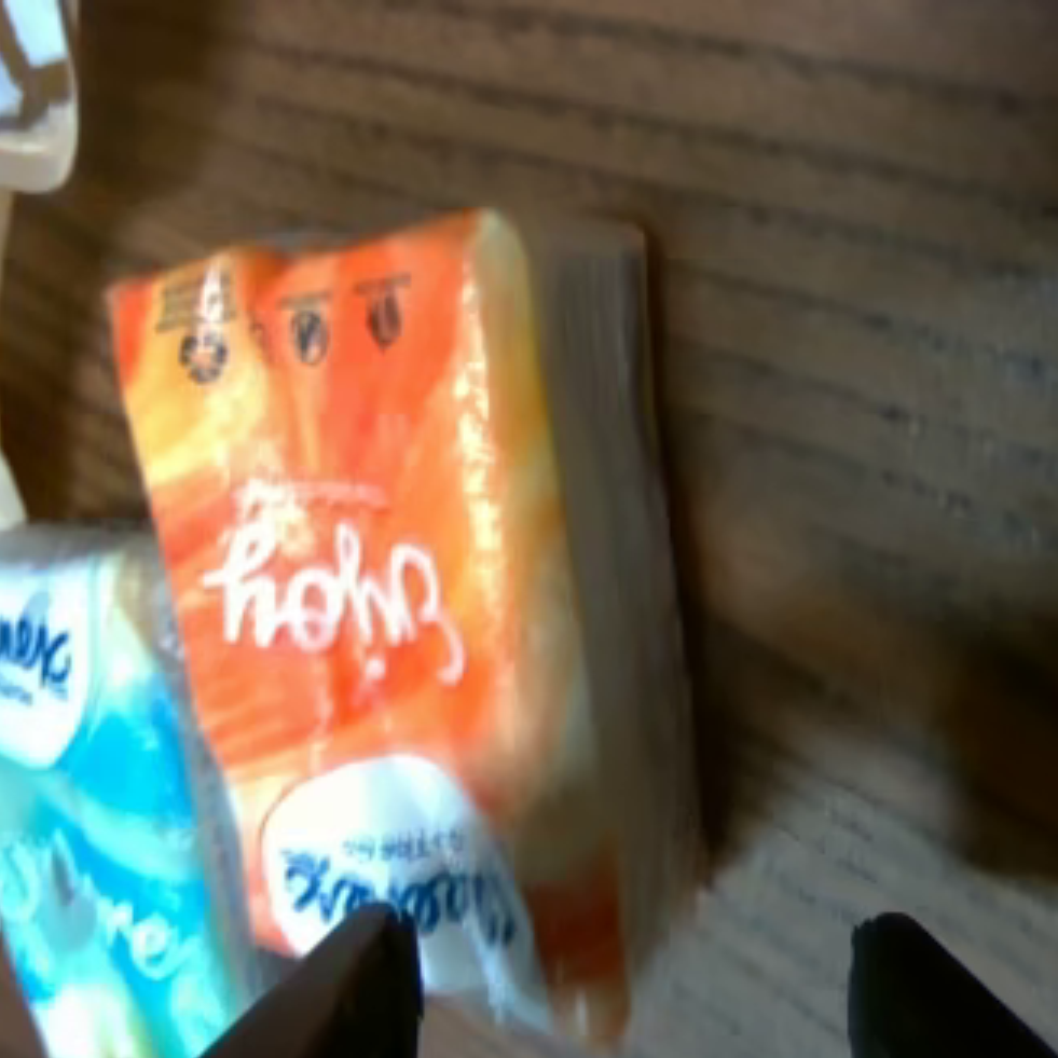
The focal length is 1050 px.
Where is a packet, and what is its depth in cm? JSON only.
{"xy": [386, 389], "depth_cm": 8.7}
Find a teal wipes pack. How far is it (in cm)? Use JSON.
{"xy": [40, 648], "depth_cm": 11.8}
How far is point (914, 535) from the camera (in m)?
0.099
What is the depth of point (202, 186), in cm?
12.7
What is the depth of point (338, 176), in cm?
11.8
